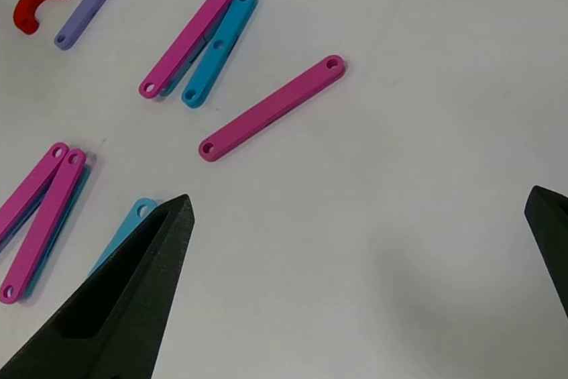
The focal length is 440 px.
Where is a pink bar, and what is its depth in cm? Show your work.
Pixel: (324, 73)
Edge pixels: (201, 155), (343, 60)
Apparent span = √((343 - 201)² + (155 - 60)²) = 171 px
True span ≈ 12.7 cm
Depth = focal length × true span / apparent span = 440 × 12.7 / 171 = 32.7 cm
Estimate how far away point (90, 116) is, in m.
0.381
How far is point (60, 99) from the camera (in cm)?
39.8
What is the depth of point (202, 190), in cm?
32.4
